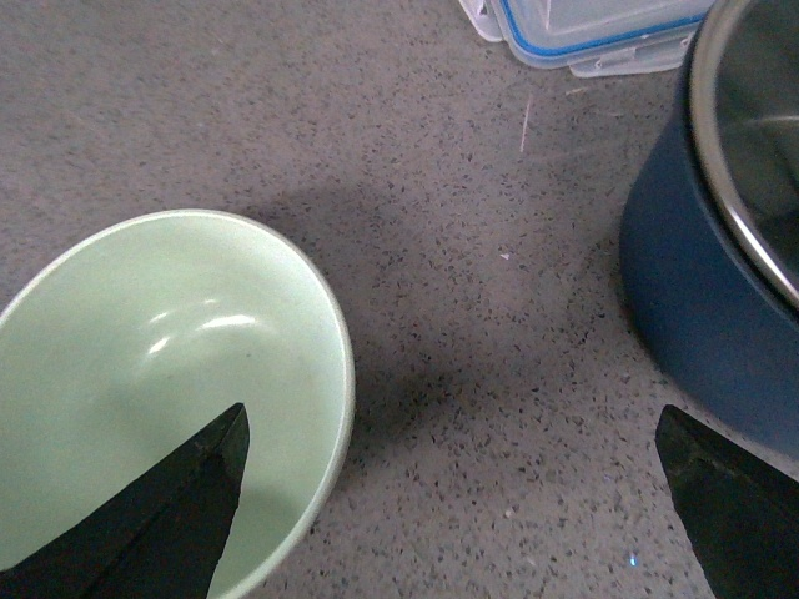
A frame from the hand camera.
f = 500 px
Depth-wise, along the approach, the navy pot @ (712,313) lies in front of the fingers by 4.0 cm.
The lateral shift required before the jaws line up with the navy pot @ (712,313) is 7.7 cm right.
